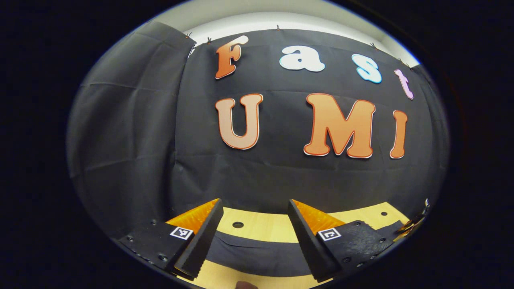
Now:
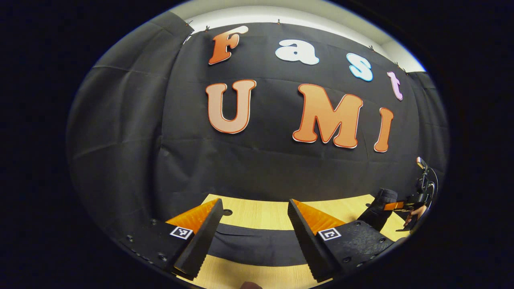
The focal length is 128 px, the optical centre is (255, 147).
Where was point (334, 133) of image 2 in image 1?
[347, 144]
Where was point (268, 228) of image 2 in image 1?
[279, 242]
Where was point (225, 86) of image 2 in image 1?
[233, 101]
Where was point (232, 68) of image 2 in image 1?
[238, 81]
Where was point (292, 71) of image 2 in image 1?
[299, 80]
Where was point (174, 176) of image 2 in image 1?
[188, 189]
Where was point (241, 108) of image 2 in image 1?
[251, 123]
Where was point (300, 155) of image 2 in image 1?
[313, 168]
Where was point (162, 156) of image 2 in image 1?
[176, 171]
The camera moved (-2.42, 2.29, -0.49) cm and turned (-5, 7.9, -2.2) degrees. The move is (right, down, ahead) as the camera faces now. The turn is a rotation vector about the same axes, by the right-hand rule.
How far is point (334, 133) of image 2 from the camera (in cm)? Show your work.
In image 1: (347, 144)
Lens distortion: too large to triangulate
Depth ≈ 42.5 cm
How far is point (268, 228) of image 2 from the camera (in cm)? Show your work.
In image 1: (279, 242)
Lens distortion: too large to triangulate
Depth ≈ 38.2 cm
